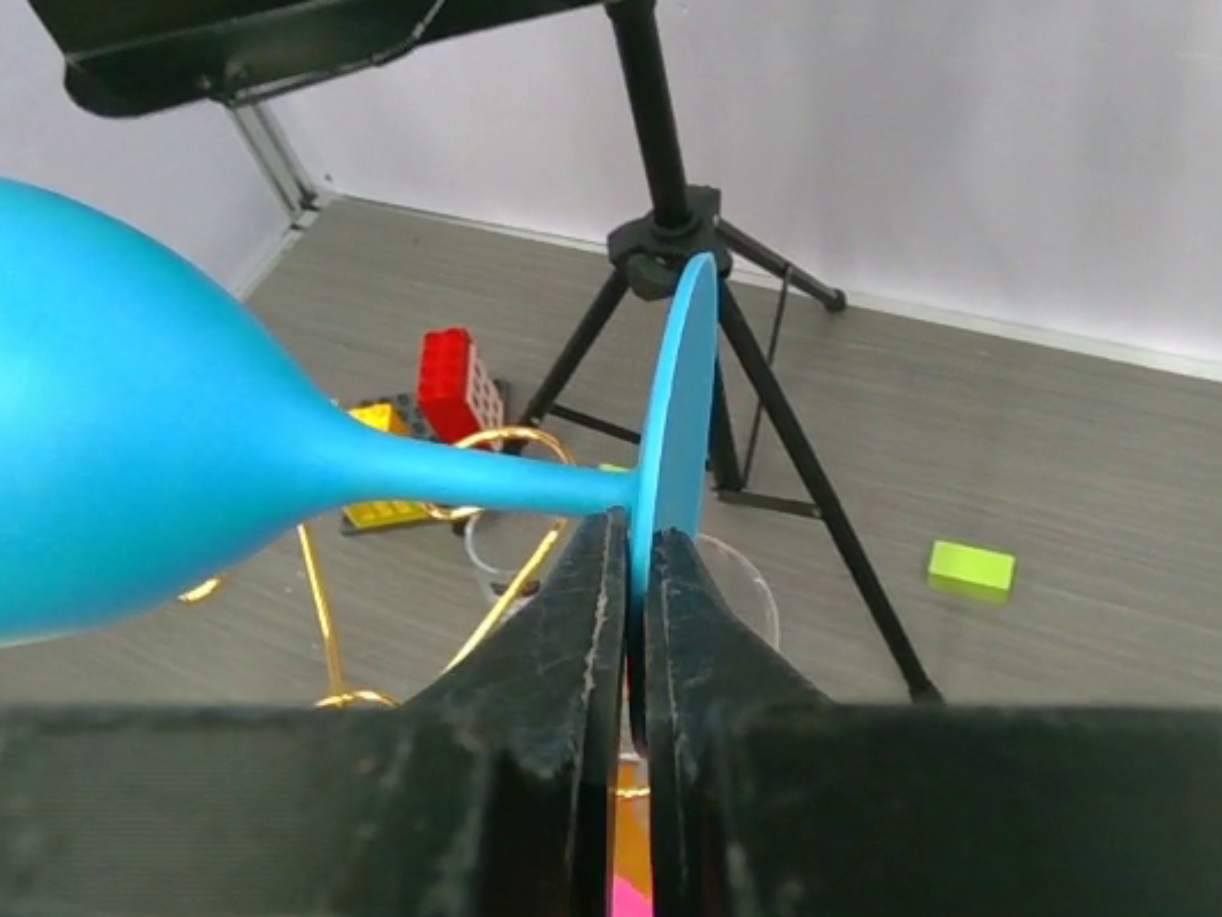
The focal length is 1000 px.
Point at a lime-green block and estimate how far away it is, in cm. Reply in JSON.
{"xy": [970, 571], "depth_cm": 63.1}
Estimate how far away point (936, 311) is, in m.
0.793
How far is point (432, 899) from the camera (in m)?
0.033
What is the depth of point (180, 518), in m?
0.143
